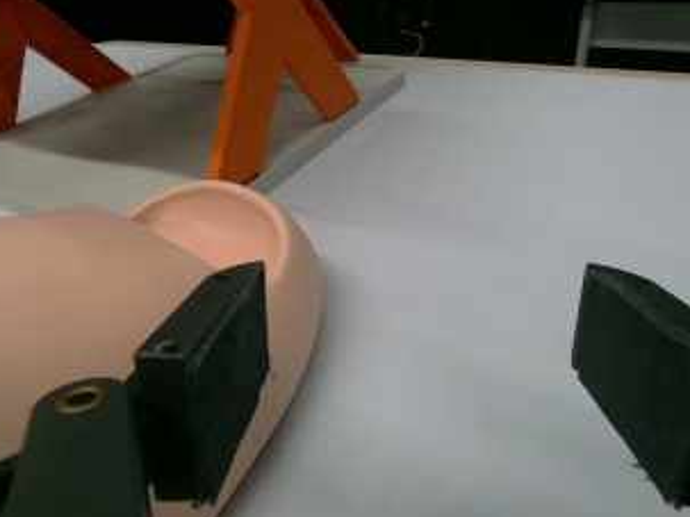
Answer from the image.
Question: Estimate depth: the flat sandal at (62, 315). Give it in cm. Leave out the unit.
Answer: 11.2

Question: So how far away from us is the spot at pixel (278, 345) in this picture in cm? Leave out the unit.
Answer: 14.5

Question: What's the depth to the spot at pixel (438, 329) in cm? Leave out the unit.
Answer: 18.3

